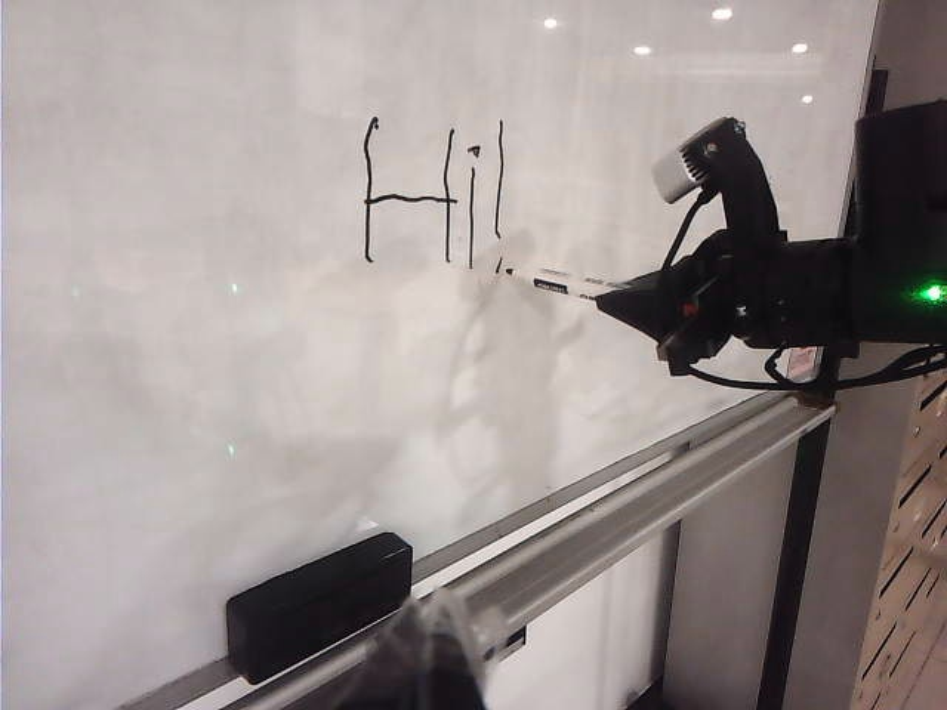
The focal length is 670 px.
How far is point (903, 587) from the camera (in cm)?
133.5
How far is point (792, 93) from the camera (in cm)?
77.9
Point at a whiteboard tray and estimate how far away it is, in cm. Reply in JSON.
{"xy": [666, 494], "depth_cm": 72.4}
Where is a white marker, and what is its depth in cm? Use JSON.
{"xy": [576, 284], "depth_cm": 47.9}
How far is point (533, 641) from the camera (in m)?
1.232
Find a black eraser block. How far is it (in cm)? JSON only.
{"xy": [320, 602], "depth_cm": 42.6}
